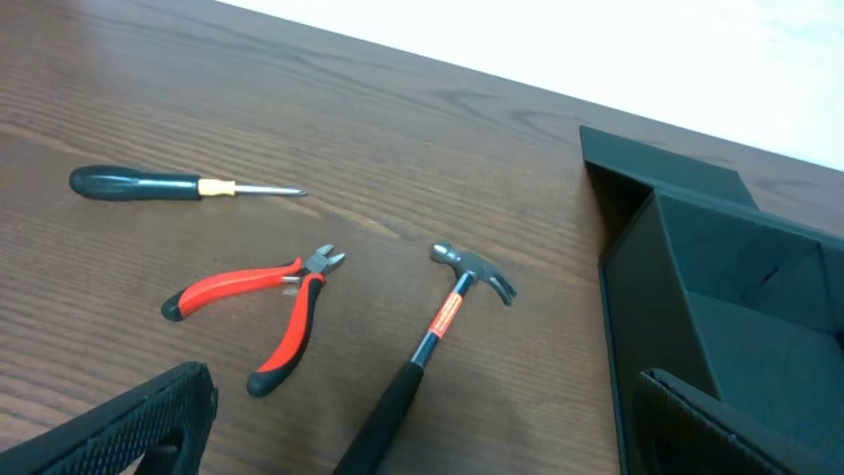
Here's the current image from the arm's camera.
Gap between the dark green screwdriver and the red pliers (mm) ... 46
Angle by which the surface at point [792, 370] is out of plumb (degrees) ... 89
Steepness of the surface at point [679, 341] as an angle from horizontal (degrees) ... 89
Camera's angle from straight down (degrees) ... 46
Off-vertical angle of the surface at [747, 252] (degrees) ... 0
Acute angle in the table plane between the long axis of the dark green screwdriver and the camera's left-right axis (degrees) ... 10
